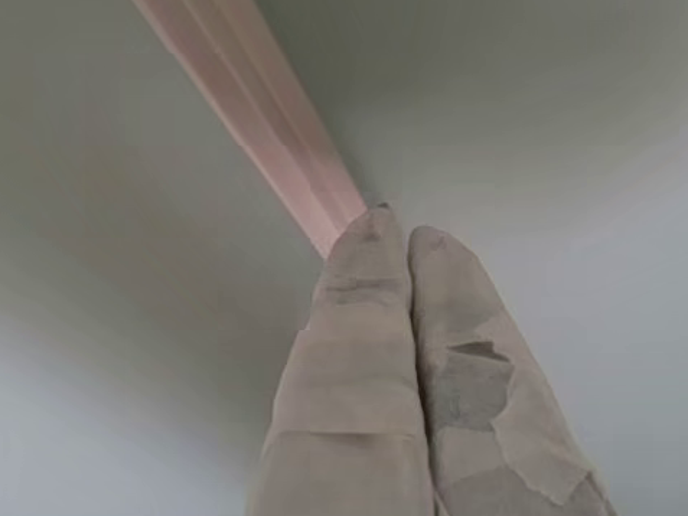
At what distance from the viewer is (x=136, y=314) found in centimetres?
26.4

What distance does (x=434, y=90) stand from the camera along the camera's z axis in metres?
0.208

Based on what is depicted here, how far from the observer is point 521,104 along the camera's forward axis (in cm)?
21.8

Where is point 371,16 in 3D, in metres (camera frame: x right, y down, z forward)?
(0.005, -0.047, 0.184)

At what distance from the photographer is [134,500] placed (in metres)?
0.421

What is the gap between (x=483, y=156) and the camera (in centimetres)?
23.2

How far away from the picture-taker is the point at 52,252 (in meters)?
0.236

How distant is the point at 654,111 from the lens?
0.738ft

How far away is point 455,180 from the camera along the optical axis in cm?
23.6

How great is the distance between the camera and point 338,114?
20.6cm
